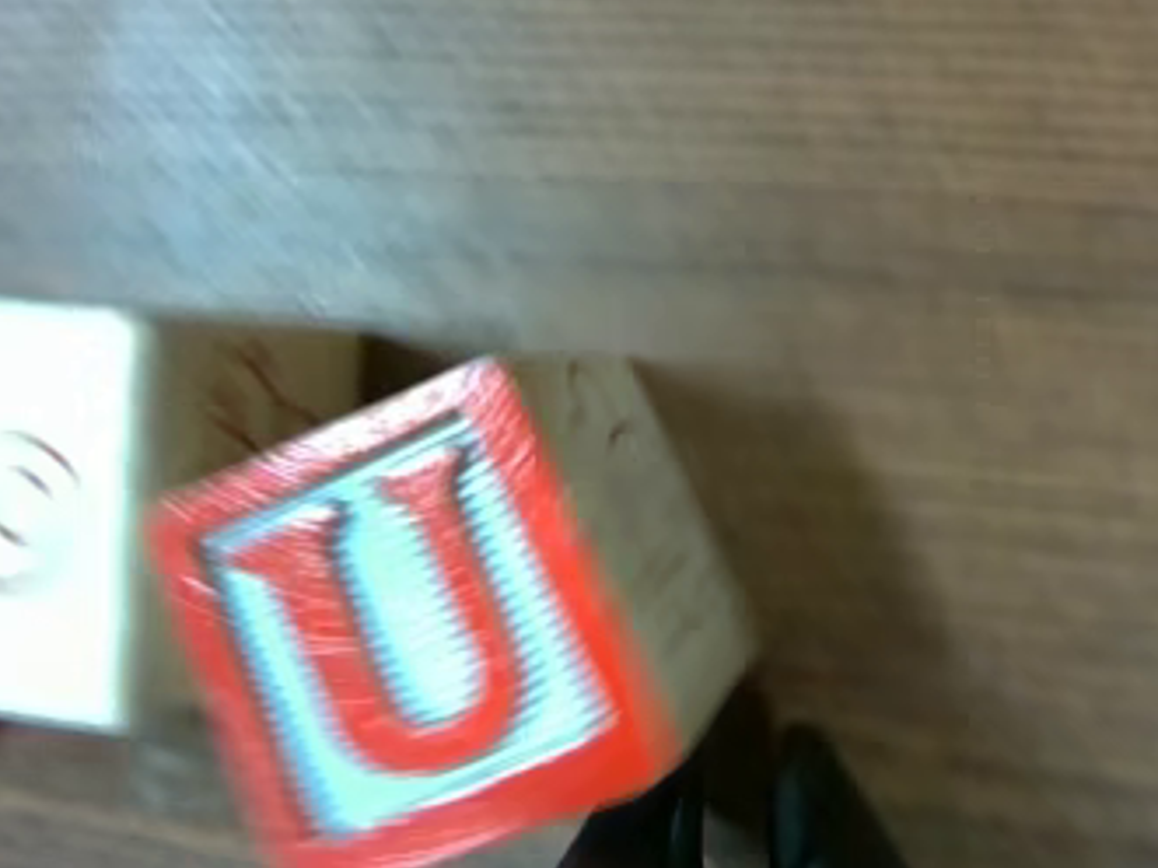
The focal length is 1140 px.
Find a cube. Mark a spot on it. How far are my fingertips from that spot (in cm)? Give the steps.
Where the fingertips would meet: pixel (731, 778), depth ≈ 9.5 cm
Cube: pixel (460, 607), depth ≈ 7.1 cm
Ahead = object depth - fingertip depth = 7.1 - 9.5 = -2.4 cm
Right of the fingertips ≈ -1.7 cm
Down from the fingertips ≈ -2.0 cm
Distance = sqrt(ahead^2 + right^2 + down^2) = sqrt((-2.4)^2 + (-1.7)^2 + (-2.0)^2) = 3.6 cm
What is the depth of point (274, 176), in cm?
11.1
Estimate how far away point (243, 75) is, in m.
0.11
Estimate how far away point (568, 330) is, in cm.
10.5
